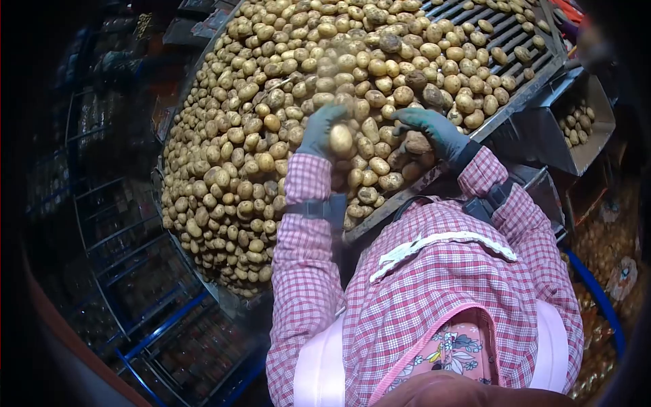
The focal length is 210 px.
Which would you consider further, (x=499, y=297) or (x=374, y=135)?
(x=374, y=135)

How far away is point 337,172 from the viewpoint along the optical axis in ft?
1.787

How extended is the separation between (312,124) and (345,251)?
0.373 m

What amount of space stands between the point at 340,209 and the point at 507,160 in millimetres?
1272

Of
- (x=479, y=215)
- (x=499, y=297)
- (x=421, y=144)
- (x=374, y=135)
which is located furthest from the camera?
(x=374, y=135)

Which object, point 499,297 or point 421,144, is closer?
point 499,297

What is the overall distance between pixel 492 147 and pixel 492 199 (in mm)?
1215

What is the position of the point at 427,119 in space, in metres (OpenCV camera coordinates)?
(0.164, -0.174, 0.324)

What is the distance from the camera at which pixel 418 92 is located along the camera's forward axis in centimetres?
41.2

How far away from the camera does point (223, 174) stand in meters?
0.515

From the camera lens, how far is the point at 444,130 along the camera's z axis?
1.026 ft

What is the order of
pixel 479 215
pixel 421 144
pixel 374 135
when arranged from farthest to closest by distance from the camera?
pixel 374 135 > pixel 421 144 > pixel 479 215

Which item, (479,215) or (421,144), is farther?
(421,144)

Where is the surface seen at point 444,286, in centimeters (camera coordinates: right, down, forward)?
(10.5, 6.9, 17.7)

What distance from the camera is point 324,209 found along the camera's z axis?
412 mm

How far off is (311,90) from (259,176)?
0.291m

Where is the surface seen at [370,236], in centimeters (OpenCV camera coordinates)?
(9.3, 5.6, 57.0)

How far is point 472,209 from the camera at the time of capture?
308mm

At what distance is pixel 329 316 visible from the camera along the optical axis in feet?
0.886

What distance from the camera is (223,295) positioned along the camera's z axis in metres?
1.137

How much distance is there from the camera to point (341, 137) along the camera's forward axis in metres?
0.391

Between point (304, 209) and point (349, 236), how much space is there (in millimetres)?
244

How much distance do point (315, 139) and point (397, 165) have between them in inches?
9.23
